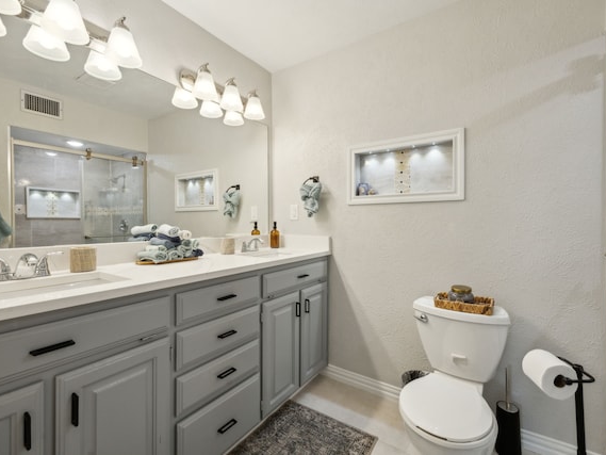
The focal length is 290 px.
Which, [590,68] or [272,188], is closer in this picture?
[590,68]

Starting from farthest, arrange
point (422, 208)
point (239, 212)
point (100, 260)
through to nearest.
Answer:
1. point (239, 212)
2. point (422, 208)
3. point (100, 260)

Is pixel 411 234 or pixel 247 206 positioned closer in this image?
pixel 411 234

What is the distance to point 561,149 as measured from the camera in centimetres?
134

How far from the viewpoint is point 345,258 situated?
2025mm

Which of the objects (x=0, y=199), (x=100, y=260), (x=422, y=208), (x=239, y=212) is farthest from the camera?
(x=239, y=212)

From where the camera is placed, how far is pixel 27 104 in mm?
1250

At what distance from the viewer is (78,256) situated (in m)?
1.30

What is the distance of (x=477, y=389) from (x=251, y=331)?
1.10 metres

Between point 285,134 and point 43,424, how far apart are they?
2046 millimetres

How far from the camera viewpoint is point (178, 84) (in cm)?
176

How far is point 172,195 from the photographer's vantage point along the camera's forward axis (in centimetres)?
174

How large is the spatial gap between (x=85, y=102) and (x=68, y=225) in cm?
60

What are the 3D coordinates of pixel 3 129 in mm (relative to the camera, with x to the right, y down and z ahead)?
(-1204, -395, 1191)

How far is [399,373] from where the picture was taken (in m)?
1.82

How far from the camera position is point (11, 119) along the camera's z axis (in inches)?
47.7

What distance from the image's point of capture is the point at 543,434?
139 cm

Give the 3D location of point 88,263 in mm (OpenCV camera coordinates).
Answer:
(-967, 164, 1327)

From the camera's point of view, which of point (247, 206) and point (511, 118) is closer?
point (511, 118)

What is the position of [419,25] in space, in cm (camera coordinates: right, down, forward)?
(71, -123, 172)

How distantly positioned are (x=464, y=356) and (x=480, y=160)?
102 centimetres

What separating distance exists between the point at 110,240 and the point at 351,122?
1.62 meters

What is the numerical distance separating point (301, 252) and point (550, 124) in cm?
154
